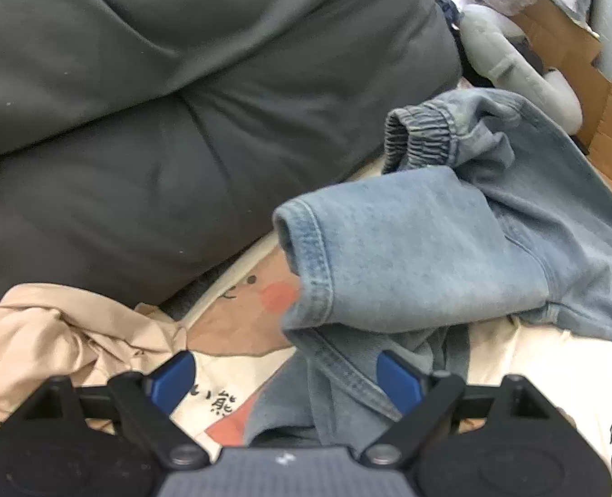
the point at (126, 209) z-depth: 22.5 centimetres
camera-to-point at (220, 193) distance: 28.5 centimetres
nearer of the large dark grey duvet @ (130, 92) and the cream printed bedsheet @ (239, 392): the large dark grey duvet
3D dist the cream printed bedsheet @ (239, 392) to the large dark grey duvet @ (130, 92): 25.5 centimetres
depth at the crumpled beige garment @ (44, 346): 15.3 centimetres
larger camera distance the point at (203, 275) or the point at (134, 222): the point at (203, 275)
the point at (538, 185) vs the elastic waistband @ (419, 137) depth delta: 9.0 centimetres
